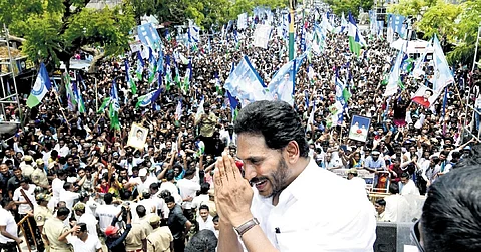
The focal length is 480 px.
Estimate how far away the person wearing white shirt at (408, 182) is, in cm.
680.9
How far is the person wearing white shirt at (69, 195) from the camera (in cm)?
674.6
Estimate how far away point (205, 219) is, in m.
5.72
